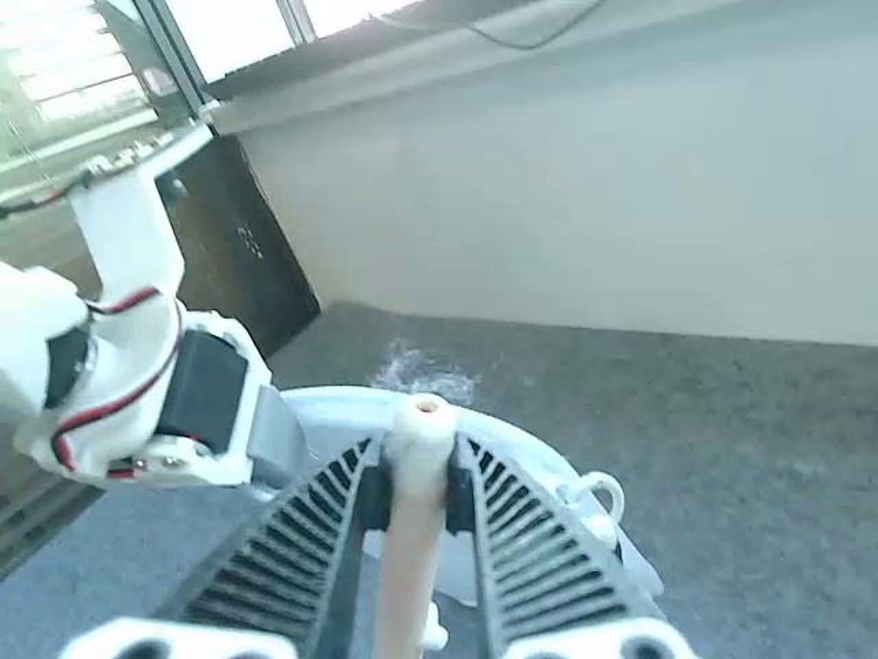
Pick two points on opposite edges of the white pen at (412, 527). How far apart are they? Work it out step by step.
Physical size ≈ 1.1 cm
Edge pixels: (390, 525), (442, 531)
Apparent size = √((442 - 390)² + (531 - 525)²) = 52 px
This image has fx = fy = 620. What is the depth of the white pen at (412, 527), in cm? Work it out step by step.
Depth = focal length · physical size / apparent size = 620 · 1.1 / 52 = 13.1 cm
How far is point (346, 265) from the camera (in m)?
0.68
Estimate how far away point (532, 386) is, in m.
0.53
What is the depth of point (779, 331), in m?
0.47
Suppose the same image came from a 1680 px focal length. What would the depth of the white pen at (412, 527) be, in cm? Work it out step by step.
Depth = focal length · physical size / apparent size = 1680 · 1.1 / 52 = 35.5 cm
